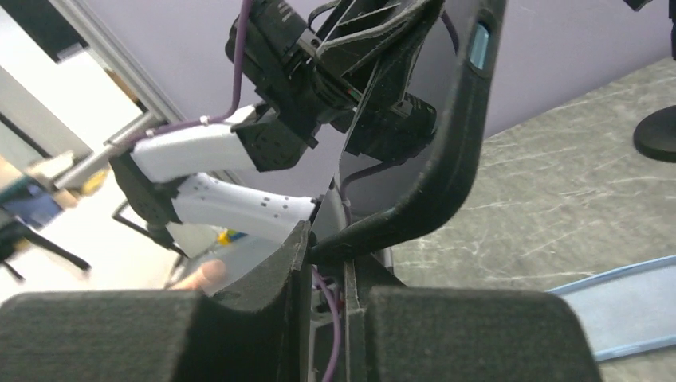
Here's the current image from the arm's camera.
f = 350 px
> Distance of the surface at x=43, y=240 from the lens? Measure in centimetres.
approx. 210.4 centimeters
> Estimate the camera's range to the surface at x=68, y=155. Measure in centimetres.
approx. 261.8 centimeters
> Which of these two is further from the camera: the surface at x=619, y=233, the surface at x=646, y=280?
the surface at x=619, y=233
